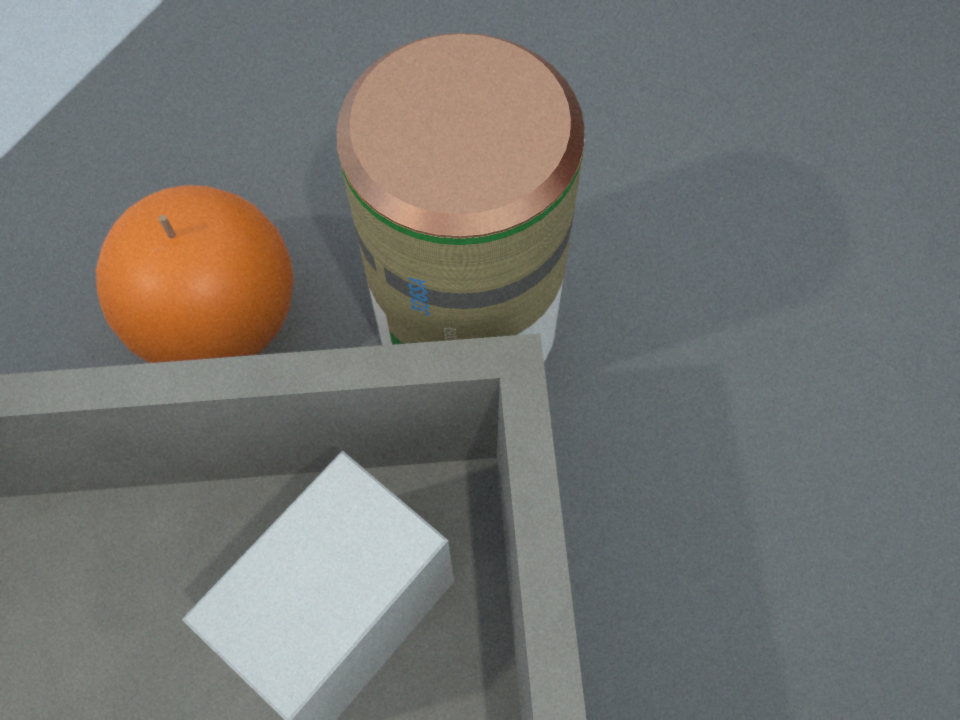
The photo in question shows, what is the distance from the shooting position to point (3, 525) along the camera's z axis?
332 mm

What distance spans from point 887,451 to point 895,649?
6.9 centimetres

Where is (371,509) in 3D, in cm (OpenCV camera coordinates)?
(-3.1, 4.2, 27.2)

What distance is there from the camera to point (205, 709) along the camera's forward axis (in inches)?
12.09

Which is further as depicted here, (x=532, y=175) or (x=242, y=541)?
(x=242, y=541)

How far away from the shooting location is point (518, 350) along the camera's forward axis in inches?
10.96

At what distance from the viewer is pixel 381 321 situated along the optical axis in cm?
32.3

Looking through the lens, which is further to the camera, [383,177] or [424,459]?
[424,459]

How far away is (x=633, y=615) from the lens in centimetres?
32.1

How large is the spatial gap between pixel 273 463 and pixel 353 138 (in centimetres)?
12.5

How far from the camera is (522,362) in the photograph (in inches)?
10.90

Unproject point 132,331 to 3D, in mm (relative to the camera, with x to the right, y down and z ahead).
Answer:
(-113, -9, 316)

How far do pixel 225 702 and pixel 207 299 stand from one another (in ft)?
0.421

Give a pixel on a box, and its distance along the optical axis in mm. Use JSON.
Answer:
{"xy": [325, 594], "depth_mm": 263}

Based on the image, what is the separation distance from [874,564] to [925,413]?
61mm

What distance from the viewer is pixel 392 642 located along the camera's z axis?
0.984 feet

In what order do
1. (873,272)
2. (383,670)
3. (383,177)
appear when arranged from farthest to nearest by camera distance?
(873,272) → (383,670) → (383,177)

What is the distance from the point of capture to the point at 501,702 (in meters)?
0.308
